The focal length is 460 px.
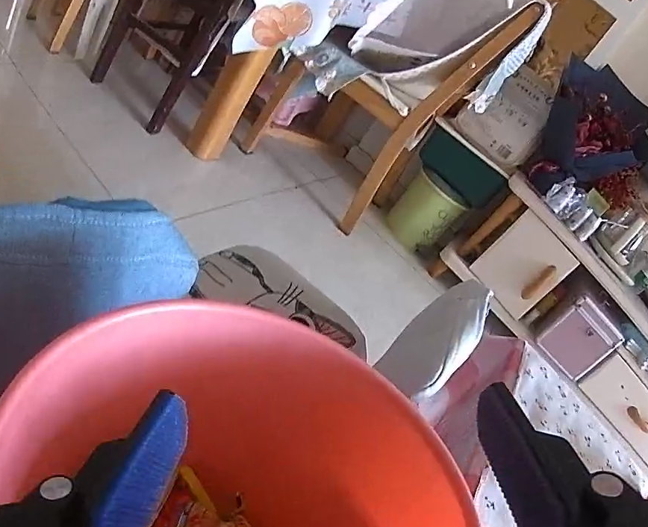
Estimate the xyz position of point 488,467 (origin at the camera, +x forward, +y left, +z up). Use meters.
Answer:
(0.303, -0.123, -0.152)

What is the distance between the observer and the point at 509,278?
1375 mm

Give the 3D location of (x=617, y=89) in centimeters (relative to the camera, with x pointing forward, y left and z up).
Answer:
(125.3, -100.2, 60.5)

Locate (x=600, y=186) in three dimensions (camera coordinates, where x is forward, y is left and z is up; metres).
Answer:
(1.336, -0.935, 0.267)

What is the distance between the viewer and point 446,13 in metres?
1.071

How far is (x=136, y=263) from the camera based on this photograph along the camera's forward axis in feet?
0.910

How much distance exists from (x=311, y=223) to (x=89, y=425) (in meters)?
1.187

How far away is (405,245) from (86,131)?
108.9 centimetres

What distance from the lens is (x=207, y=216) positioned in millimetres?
1114

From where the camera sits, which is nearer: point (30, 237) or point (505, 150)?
point (30, 237)

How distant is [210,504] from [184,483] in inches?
0.90

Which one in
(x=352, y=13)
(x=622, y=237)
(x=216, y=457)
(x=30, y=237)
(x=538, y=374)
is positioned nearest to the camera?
(x=30, y=237)

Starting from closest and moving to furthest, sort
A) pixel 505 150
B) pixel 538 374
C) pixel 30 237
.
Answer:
pixel 30 237, pixel 538 374, pixel 505 150

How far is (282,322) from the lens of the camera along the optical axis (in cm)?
22.3

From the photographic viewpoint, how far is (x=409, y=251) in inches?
61.99

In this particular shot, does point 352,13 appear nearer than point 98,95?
Yes

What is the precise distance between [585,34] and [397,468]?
65.44 inches

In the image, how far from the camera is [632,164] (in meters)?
1.183

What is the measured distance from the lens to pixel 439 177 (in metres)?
1.491

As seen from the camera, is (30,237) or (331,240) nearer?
(30,237)

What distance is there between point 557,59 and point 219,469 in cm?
165.7

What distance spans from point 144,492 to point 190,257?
0.845 feet

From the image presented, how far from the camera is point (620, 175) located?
1.309m
